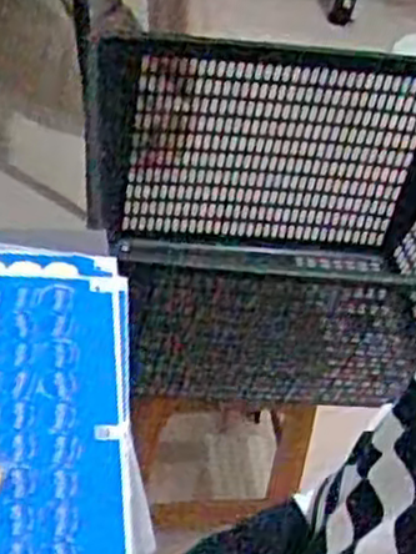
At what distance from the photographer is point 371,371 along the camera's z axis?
43.28 inches

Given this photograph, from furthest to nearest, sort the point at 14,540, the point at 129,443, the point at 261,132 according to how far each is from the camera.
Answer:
the point at 261,132 → the point at 129,443 → the point at 14,540

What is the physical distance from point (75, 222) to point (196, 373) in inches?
39.80

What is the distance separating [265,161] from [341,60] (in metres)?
0.171

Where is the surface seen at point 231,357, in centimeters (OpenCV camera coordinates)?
(2.7, 9.2, 106.4)

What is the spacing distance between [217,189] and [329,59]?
22.6 cm

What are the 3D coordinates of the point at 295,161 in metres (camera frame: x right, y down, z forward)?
(0.118, -0.155, 1.333)

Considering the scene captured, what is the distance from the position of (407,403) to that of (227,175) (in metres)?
1.032

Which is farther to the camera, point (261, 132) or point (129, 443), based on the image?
point (261, 132)

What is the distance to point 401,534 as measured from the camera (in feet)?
0.923

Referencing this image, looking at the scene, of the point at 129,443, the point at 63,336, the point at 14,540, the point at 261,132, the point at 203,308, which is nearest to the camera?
the point at 14,540

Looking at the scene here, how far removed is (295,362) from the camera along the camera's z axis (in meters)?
1.075

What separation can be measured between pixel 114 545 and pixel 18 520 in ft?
0.219

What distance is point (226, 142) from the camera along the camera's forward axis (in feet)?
4.298

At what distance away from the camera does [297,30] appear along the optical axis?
2604 mm

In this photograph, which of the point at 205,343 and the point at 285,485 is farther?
the point at 285,485

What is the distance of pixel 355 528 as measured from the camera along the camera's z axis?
319 millimetres

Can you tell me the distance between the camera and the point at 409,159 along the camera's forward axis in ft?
4.347

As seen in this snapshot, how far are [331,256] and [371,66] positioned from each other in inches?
10.95

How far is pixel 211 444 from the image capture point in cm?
162.1

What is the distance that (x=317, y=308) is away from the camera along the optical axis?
101.0cm

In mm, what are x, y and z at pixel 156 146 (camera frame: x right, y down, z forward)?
(-70, -172, 1283)
